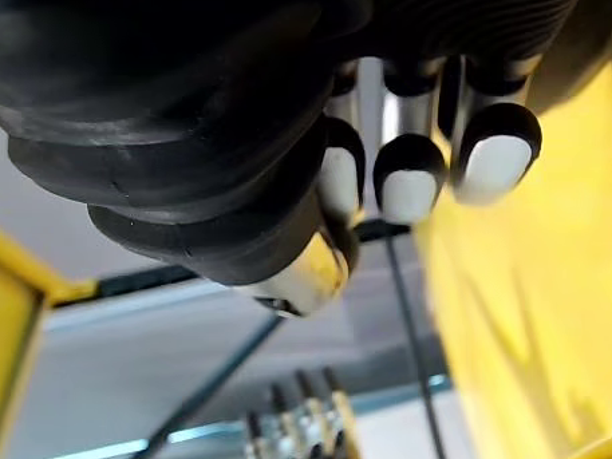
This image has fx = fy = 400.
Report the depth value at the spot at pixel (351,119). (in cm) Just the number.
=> 11.7
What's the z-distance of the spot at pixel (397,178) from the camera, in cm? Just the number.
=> 11.4
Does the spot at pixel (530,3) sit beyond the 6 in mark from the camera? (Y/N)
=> N.
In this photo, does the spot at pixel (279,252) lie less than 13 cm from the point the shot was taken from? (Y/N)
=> Y.
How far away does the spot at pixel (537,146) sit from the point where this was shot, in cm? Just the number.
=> 10.1
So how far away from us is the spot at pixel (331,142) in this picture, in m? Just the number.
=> 0.103
